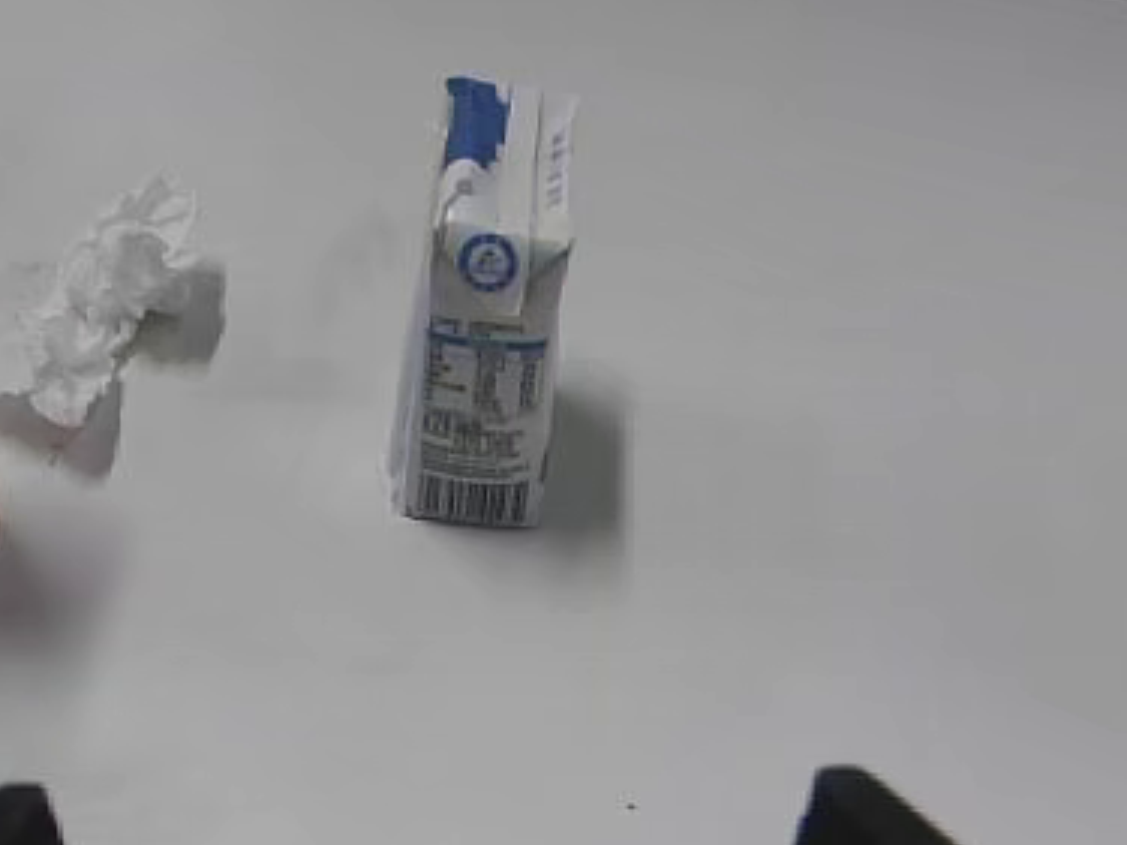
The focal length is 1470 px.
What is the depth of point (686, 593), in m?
0.413
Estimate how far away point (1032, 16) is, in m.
0.620
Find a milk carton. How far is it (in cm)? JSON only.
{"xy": [491, 311], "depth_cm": 35.8}
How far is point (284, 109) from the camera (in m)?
0.541
